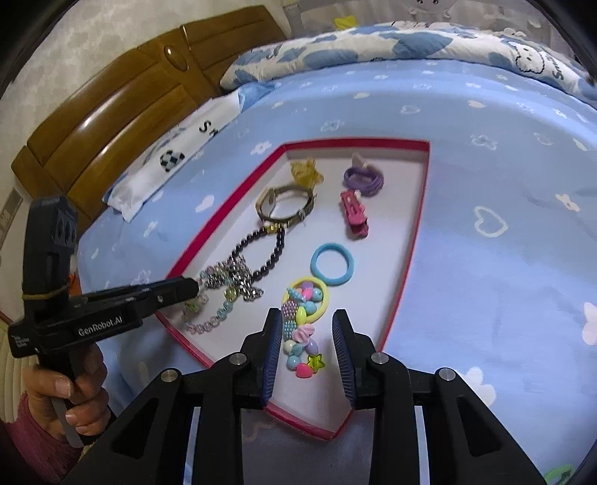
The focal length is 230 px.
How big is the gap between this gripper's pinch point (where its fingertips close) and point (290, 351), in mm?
34

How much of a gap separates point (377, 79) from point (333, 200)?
46.7 centimetres

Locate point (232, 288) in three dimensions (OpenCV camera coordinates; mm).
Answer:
(-64, 31, 202)

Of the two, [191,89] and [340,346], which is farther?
[191,89]

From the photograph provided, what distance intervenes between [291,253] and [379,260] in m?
0.079

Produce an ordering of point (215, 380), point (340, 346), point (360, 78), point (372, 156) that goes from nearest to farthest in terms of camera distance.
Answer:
1. point (215, 380)
2. point (340, 346)
3. point (372, 156)
4. point (360, 78)

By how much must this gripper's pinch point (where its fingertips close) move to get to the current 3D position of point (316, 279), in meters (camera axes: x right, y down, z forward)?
(0.010, -0.018, 0.046)

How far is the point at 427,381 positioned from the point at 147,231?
1.563 ft

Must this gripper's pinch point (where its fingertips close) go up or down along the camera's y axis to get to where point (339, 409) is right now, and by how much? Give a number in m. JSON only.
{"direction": "down", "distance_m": 0.058}

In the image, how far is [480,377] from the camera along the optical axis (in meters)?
0.095

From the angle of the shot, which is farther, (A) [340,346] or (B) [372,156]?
(B) [372,156]

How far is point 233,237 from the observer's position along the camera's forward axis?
25.6 cm

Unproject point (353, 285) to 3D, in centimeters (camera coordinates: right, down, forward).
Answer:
(3.8, 2.3, 16.8)

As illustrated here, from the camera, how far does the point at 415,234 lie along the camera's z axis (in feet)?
0.536

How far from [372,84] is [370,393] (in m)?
0.589

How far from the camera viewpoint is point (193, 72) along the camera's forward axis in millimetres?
713

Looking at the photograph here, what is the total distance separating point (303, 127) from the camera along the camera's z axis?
1.241 feet

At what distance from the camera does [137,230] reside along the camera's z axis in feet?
1.340

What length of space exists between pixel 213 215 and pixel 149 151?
2.407 ft

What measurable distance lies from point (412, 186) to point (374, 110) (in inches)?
8.95

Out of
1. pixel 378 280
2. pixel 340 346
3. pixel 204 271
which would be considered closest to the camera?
pixel 340 346

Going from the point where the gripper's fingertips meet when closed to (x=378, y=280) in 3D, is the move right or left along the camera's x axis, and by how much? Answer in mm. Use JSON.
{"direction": "right", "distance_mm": 55}

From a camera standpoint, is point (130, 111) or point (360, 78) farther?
point (130, 111)

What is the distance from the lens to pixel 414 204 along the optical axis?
0.624 feet

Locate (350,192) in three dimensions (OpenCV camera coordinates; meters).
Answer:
(0.048, -0.062, 0.218)

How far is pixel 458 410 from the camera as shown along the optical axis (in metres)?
0.049

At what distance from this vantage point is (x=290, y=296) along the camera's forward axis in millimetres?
170
